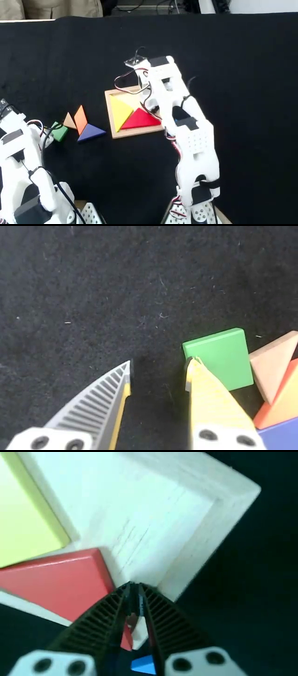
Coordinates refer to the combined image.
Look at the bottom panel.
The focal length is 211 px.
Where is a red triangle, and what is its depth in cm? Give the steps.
Pixel: (61, 587)
Edge pixels: (21, 596), (110, 579)
Apparent size = sqrt((110 - 21)^2 + (596 - 579)^2) = 91 px
Physical size ≈ 5.9 cm
Distance from the camera = focal length * physical size / apparent size = 211 * 5.9 / 91 = 13.7 cm
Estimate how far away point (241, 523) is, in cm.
10.2
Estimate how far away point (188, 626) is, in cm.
9.5
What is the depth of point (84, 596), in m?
0.13
